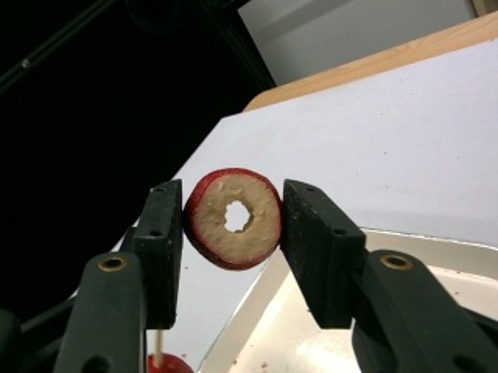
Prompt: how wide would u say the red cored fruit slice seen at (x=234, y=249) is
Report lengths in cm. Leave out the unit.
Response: 2.4

